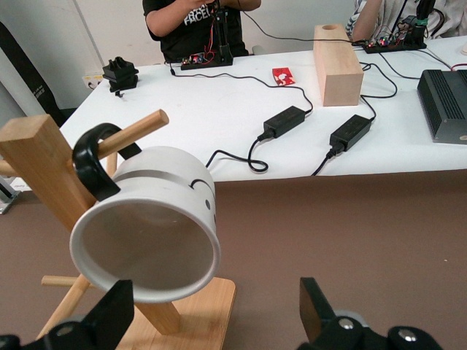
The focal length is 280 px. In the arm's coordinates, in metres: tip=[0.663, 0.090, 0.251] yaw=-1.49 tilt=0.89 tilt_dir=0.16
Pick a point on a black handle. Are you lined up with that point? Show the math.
Black handle: at (93, 176)
Going straight down, the gripper lands: below the picture
Gap right in the picture: about -0.068 m
Gap up in the picture: about 0.047 m
Picture right, in the arm's axes = (cos(yaw), sin(yaw)) = (cos(-1.49), sin(-1.49)) = (0.081, -0.997)
Picture up, in the arm's axes = (-sin(yaw), cos(yaw)) = (0.997, 0.081)
Move = gap right * picture right + gap up * picture up = -0.068 * (0.081, -0.997) + 0.047 * (0.997, 0.081) = (0.041, 0.072) m
New position = tip + move = (0.663, 0.090) + (0.041, 0.072) = (0.704, 0.162) m
Length of the move = sqrt(0.041^2 + 0.072^2) = 0.083 m
Lined up (within 0.02 m)? 0.083 >= 0.02, so no
